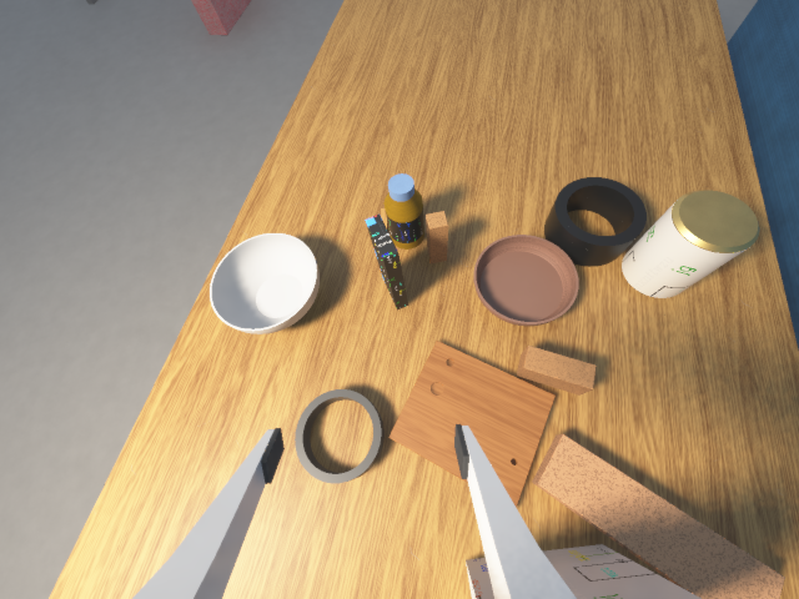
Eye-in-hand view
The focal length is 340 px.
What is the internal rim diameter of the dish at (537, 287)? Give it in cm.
11.6
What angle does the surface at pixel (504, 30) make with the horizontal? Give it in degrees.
0
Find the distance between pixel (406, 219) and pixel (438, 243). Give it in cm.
5.0
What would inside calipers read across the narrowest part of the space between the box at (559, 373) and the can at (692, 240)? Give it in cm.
12.7
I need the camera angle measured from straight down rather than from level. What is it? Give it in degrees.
25
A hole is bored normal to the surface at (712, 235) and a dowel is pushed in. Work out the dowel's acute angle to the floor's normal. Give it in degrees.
0
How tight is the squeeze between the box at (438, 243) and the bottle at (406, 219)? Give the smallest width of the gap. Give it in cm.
1.5
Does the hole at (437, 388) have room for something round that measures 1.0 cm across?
Yes.
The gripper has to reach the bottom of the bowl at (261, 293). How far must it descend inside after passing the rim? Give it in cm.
4.8
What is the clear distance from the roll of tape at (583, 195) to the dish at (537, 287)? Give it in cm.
0.8
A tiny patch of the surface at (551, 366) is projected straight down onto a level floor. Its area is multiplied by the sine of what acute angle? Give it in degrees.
90
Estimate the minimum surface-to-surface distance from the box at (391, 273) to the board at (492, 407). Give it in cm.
6.1
